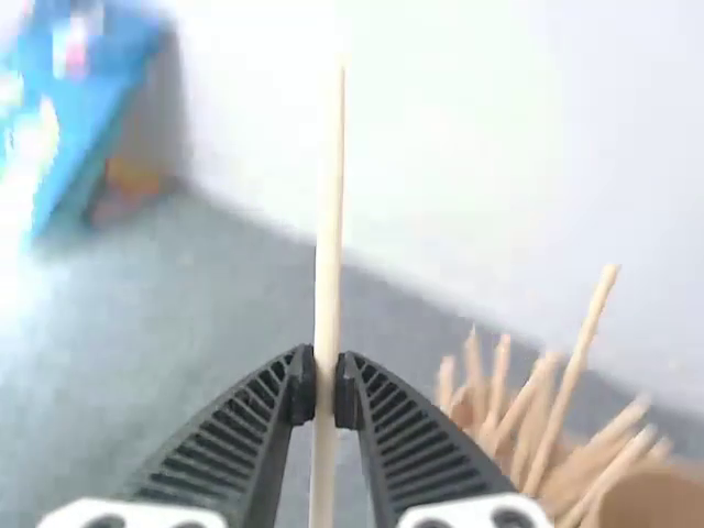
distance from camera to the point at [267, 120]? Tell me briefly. 21.3 in.
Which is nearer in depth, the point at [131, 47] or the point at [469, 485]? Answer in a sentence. The point at [469, 485] is closer.
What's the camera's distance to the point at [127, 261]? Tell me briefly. Close to 19.5 in.
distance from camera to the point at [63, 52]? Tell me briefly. About 19.9 in from the camera.
